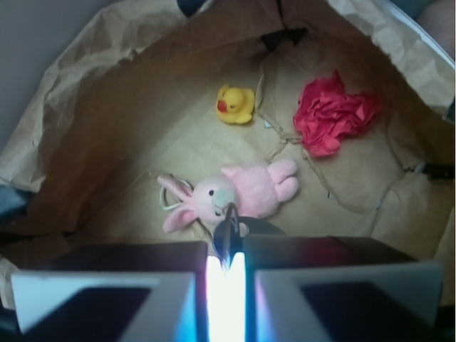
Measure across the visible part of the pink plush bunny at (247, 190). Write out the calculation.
Actual size ≈ 8.8 cm
Endpoints: (181, 201), (297, 183)
Size in the image = √((297 - 181)² + (201 - 183)²) = 117 px
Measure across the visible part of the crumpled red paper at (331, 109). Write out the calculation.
Actual size ≈ 4.9 cm
Endpoints: (311, 83), (351, 136)
Size in the image = √((351 - 311)² + (136 - 83)²) = 66 px
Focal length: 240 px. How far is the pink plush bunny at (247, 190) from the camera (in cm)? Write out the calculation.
Distance = focal length · actual size / size in the image = 240 · 8.8 / 117 = 18.1 cm
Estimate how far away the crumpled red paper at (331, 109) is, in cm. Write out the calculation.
Distance = focal length · actual size / size in the image = 240 · 4.9 / 66 = 17.8 cm
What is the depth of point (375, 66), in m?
0.157
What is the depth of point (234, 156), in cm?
20.1
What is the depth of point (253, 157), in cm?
19.9
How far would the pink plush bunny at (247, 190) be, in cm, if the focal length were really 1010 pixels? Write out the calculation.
Distance = focal length · actual size / size in the image = 1010 · 8.8 / 117 = 76.0 cm
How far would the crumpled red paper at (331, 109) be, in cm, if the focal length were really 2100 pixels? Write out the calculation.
Distance = focal length · actual size / size in the image = 2100 · 4.9 / 66 = 155.9 cm
